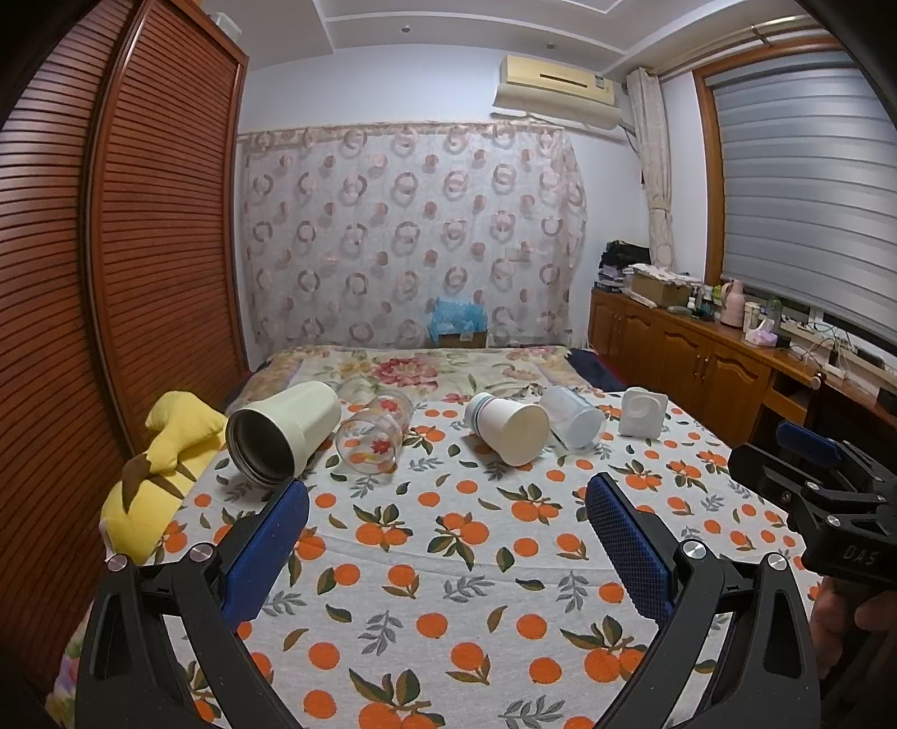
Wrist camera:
### To find the white paper cup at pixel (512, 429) in the image after spotting the yellow plush toy, should I look right or left?
right

### With sorted(objs, key=lambda o: o.x), would the yellow plush toy appear after or before a detection at the image's centre column?
before

